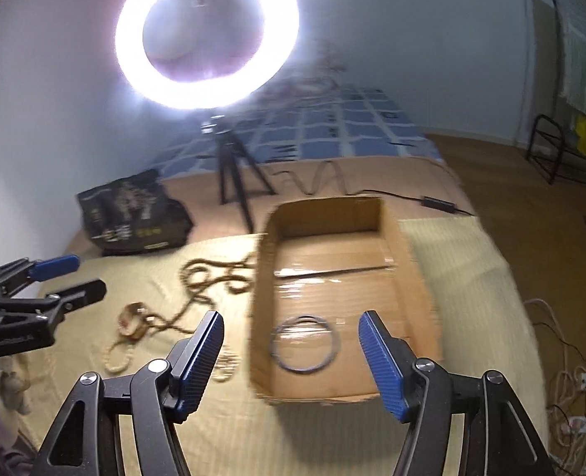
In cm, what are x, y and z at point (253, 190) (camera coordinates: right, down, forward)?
(-8.5, -10.2, 53.7)

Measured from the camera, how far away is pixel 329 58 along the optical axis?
2.885ft

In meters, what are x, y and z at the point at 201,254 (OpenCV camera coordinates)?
(-0.151, 0.026, 0.403)

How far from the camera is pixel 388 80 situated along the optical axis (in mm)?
1290

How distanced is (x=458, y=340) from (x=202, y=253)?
39.3 cm

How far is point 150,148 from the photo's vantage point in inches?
34.61

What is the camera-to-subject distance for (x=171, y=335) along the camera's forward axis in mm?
297

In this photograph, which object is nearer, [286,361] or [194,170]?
[286,361]

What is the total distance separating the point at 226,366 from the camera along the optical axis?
0.258 metres

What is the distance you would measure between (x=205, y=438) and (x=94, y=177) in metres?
0.785

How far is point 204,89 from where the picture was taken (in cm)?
31.5

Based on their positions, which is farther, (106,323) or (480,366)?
(106,323)

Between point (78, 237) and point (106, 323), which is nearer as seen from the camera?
point (106, 323)

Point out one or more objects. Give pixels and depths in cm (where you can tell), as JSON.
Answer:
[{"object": "cable", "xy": [437, 204]}, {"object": "necklace", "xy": [209, 280]}, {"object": "box", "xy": [263, 263], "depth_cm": 30.9}, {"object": "silver bangle", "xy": [306, 343]}, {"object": "rack", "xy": [554, 155]}]

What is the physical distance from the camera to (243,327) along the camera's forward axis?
11.68 inches

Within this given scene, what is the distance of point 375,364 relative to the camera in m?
0.085

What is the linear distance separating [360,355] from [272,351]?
0.096 metres

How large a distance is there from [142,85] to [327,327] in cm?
42.5
